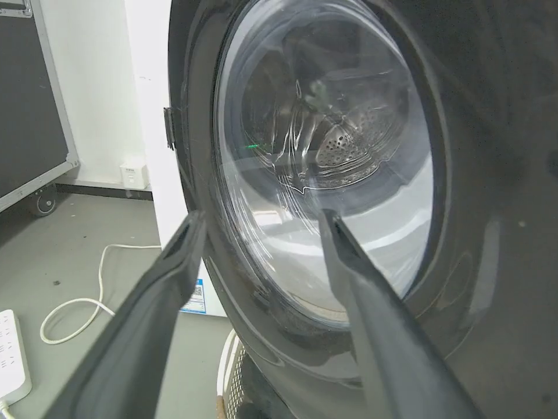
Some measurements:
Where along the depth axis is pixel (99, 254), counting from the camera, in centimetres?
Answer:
88.1
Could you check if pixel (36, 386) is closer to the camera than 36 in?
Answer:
yes
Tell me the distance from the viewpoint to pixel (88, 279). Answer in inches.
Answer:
31.0
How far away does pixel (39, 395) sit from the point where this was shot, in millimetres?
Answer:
519
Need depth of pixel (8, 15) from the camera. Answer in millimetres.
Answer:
733
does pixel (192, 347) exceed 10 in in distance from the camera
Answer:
yes
